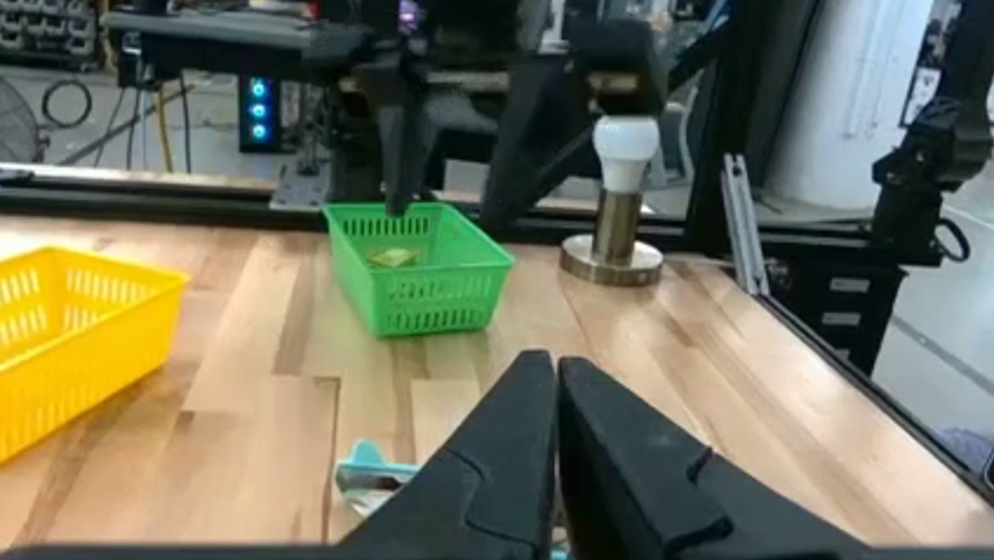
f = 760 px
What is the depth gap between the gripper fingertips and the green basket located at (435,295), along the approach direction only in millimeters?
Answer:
414 millimetres
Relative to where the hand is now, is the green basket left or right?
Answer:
Left
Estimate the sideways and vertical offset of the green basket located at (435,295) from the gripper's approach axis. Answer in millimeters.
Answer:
Left by 48 millimetres; down by 161 millimetres
